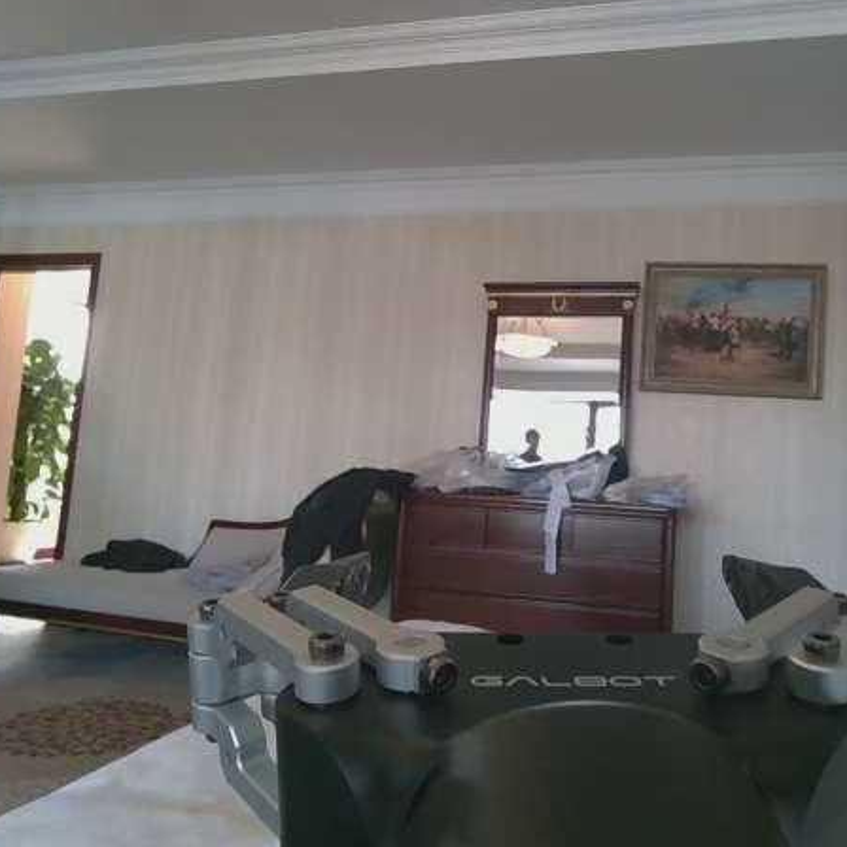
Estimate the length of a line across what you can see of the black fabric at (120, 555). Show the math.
True span ≈ 46.2 cm
Edges: (86, 555), (182, 555)
Span in pixels = 182 − 86 = 96 px
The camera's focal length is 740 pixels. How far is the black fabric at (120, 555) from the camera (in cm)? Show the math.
Depth = focal length × true span ÷ span in pixels = 740 × 46.2 ÷ 96 = 356.1 cm
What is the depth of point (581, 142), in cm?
340.7
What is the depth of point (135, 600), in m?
3.088
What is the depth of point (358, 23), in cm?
277.1
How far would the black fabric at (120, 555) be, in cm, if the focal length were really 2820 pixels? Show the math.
Depth = focal length × true span ÷ span in pixels = 2820 × 46.2 ÷ 96 = 1357.1 cm
